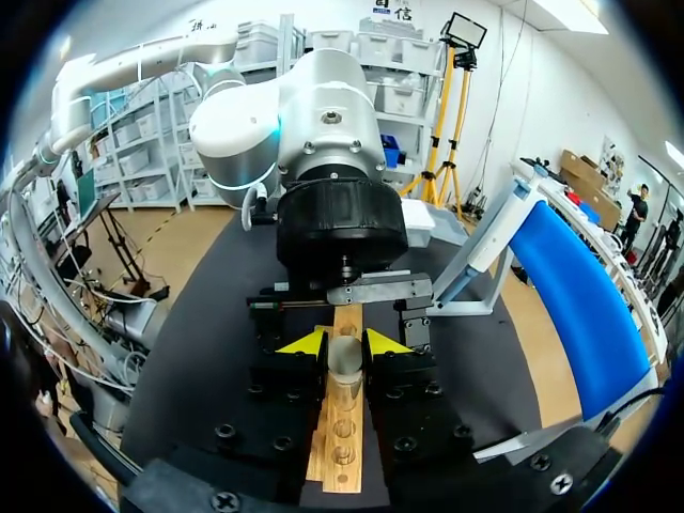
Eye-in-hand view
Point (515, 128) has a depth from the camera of 1720 mm.
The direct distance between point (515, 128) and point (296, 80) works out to 2749 mm.
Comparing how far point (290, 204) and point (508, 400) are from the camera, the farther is point (508, 400).
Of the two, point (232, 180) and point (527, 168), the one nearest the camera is point (232, 180).
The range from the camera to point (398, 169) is 1676 mm.
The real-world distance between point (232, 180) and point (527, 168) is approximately 2362 mm.
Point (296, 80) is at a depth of 184 mm.
